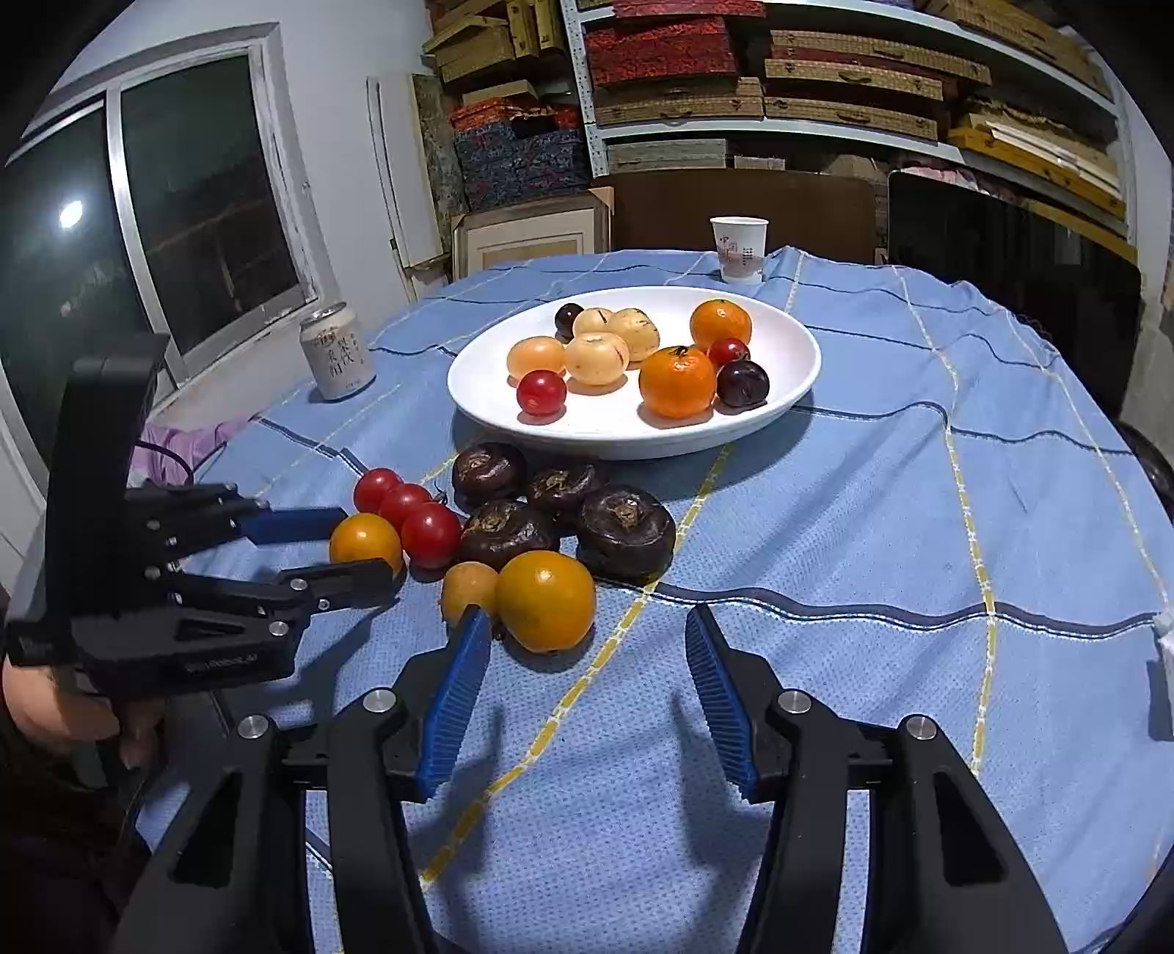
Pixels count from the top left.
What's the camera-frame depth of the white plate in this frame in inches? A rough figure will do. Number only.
8
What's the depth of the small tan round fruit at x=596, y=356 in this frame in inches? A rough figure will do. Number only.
11
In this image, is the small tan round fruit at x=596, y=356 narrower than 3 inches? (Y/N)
Y.
